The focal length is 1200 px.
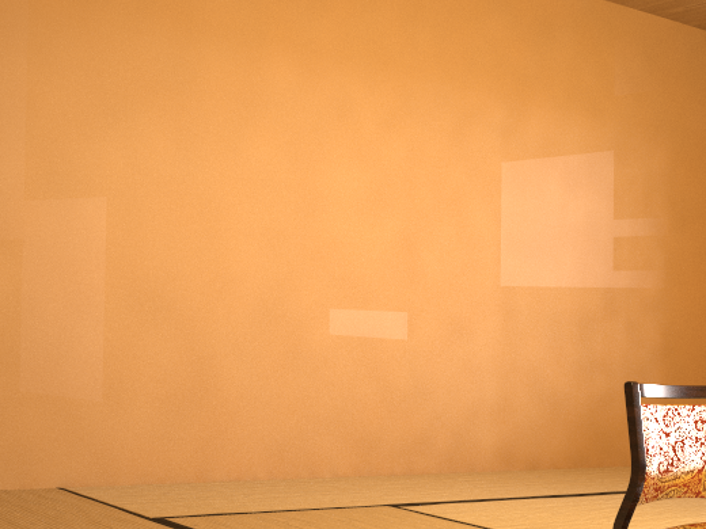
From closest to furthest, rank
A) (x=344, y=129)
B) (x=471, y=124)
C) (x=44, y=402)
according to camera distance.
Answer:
(x=44, y=402), (x=344, y=129), (x=471, y=124)

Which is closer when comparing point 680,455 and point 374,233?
point 680,455

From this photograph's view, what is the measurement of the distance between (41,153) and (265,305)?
1.13 metres

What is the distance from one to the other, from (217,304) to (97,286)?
533 mm

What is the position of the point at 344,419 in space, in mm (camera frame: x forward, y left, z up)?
(5442, 39, -705)

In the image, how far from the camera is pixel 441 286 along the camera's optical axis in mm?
5776

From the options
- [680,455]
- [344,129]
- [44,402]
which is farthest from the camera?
[344,129]

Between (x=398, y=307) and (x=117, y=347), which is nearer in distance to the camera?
(x=117, y=347)

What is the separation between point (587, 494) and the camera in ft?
16.9

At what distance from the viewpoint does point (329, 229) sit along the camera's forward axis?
542 centimetres

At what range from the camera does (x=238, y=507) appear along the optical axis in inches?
172

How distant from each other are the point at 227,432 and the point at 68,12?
5.90 ft

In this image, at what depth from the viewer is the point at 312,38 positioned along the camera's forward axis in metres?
5.40

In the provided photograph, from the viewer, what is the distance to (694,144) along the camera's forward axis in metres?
6.83

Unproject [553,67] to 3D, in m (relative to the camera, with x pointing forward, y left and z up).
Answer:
(6.21, -1.03, 1.02)

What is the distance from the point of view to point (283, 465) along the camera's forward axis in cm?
526

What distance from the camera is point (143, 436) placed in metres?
4.90

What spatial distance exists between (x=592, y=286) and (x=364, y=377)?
5.03 ft

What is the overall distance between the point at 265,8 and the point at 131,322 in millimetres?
1476

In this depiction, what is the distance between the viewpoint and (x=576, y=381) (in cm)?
627

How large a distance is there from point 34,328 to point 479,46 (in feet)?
8.50

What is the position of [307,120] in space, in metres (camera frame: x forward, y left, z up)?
(5.37, 0.20, 0.64)

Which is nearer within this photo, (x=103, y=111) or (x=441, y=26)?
(x=103, y=111)
